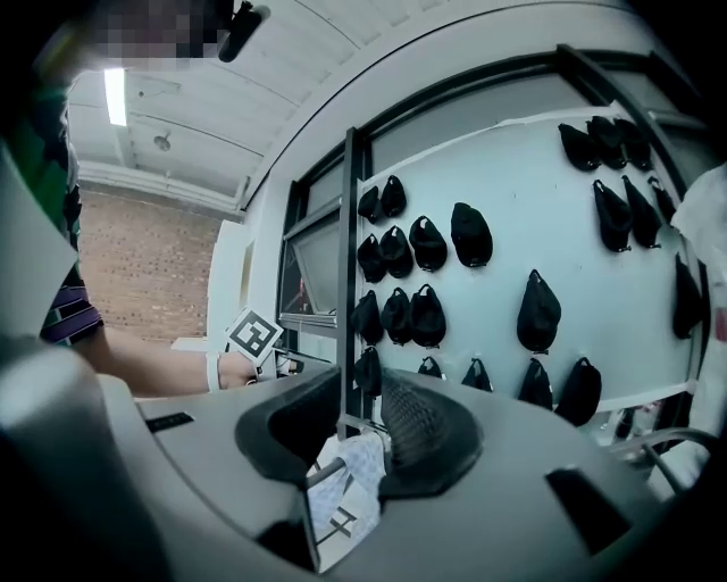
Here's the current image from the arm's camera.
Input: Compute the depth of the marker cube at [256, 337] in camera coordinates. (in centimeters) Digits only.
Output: 22.3
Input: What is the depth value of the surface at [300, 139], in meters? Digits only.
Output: 1.196
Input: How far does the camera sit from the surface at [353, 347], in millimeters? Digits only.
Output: 894
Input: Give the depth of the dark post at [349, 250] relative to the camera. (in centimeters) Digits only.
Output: 94.0
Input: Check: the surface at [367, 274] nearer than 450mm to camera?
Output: no
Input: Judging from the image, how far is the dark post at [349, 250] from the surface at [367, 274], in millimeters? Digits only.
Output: 169
